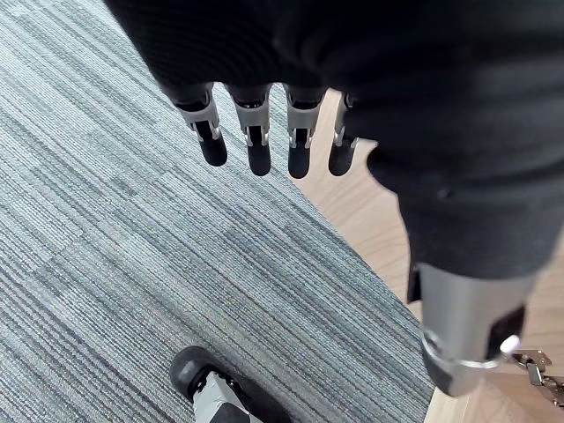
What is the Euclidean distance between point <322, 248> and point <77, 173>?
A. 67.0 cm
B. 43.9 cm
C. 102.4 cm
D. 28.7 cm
B
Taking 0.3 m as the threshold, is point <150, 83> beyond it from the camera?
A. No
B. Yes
B
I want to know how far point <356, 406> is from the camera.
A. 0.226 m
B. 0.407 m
B
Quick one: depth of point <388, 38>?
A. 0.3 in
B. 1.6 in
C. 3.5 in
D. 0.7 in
B
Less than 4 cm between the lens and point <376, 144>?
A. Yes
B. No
B
